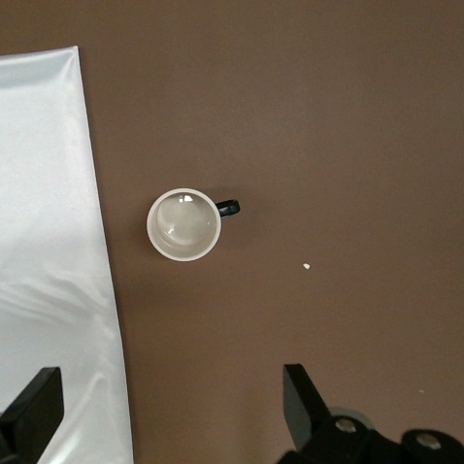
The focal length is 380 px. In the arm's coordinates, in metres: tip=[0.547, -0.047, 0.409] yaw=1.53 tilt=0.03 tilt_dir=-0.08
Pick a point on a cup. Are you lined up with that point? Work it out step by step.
Cup: at (183, 222)
Going straight down, the gripper lands at: (188, 236)
Gap right in the picture ~ -0.007 m
Gap up in the picture ~ 0.021 m
Picture right, in the arm's axes = (cos(yaw), sin(yaw)) = (cos(1.53), sin(1.53)) = (0.041, 0.999)
Picture up, in the arm's axes = (-sin(yaw), cos(yaw)) = (-0.999, 0.041)
Move = gap right * picture right + gap up * picture up = -0.007 * (0.041, 0.999) + 0.021 * (-0.999, 0.041) = (-0.021, -0.006) m
Target = tip + move = (0.547, -0.047) + (-0.021, -0.006) = (0.526, -0.053) m
Length of the move = sqrt((-0.021)**2 + (-0.006)**2) = 0.022 m
Lined up (within 0.02 m)? 0.022 >= 0.02, so no
